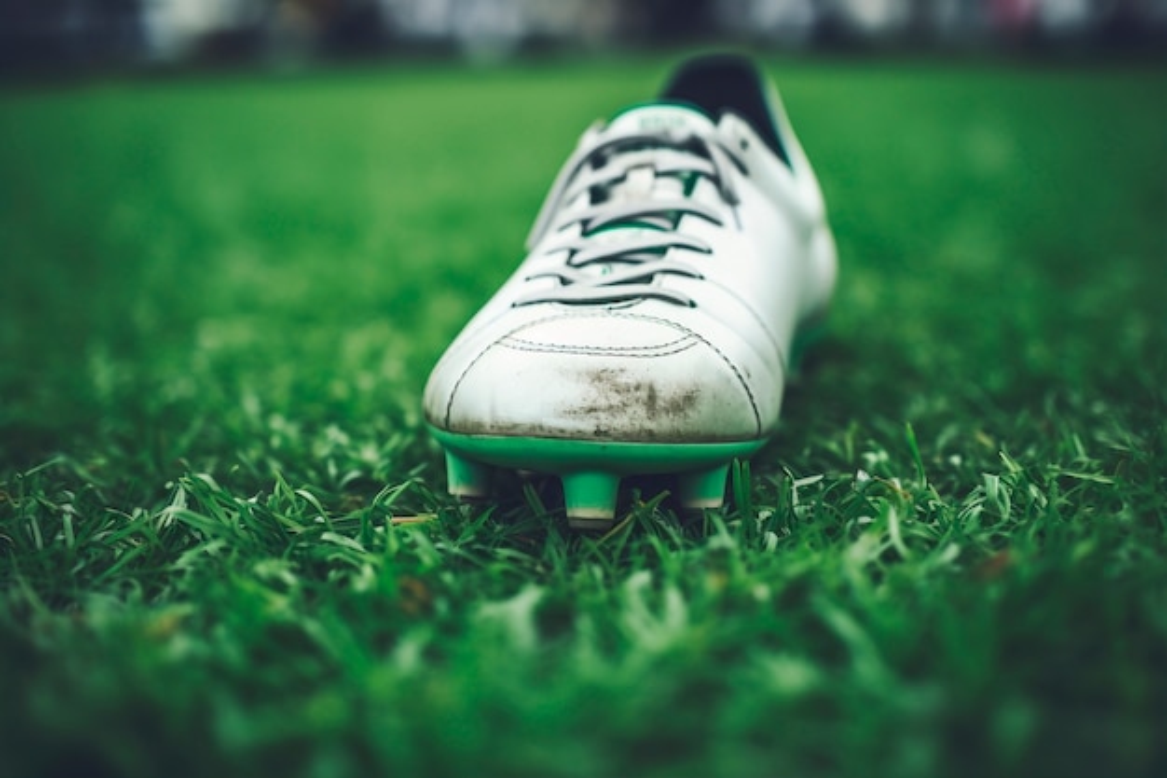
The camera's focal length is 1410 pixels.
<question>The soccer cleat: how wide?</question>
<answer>about 3.5 inches</answer>
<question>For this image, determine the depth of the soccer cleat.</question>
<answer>about 16.2 inches</answer>
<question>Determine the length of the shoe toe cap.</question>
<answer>about 3.4 inches</answer>
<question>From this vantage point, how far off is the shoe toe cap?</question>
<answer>about 14.9 inches</answer>
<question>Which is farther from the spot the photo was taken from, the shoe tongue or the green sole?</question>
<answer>the shoe tongue</answer>
